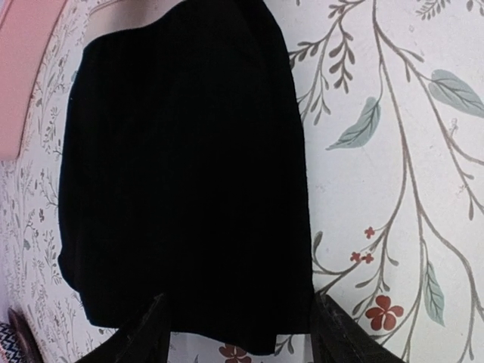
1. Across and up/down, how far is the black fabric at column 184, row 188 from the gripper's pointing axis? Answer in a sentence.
Go 26mm left and 32mm up.
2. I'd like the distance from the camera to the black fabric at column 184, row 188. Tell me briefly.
Close to 118mm.
